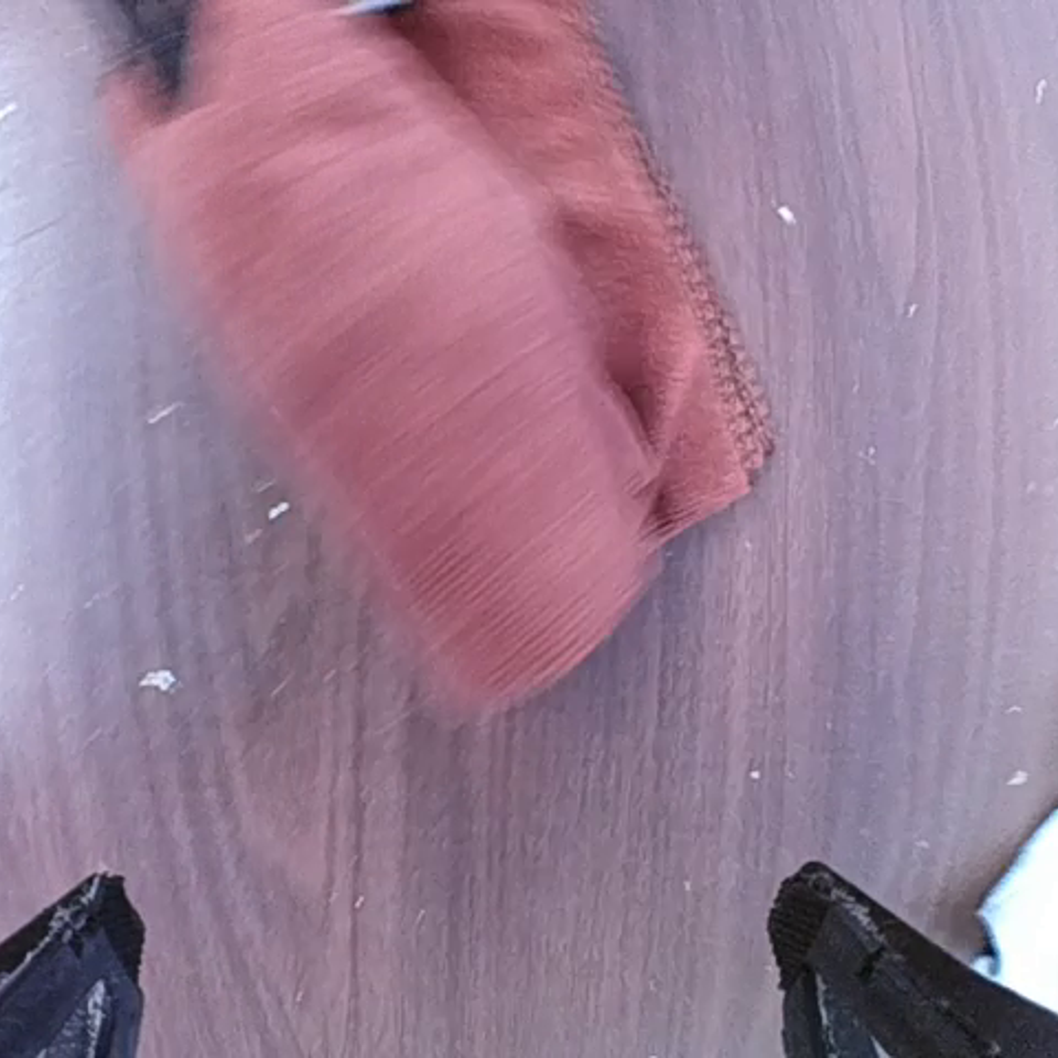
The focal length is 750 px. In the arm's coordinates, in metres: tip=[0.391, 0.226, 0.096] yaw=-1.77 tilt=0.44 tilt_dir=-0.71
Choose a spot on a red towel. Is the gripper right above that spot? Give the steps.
Red towel: at (415, 219)
Spot straight below the gripper: (379, 744)
Offset right in the picture ≈ 0.003 m
Offset up in the picture ≈ 0.108 m
Picture right, in the arm's axes = (cos(yaw), sin(yaw)) = (cos(-1.77), sin(-1.77)) = (-0.198, -0.980)
Picture up, in the arm's axes = (-sin(yaw), cos(yaw)) = (0.980, -0.198)
Move = offset right × picture right + offset up × picture up = 0.003 × (-0.198, -0.980) + 0.108 × (0.980, -0.198) = (0.105, -0.024) m
Goal = tip + move = (0.391, 0.226) + (0.105, -0.024) = (0.496, 0.202) m
Length of the move = √(0.105² + (-0.024)²) = 0.108 m
Lined up (within 0.02 m)? 0.108 ≥ 0.02, so no
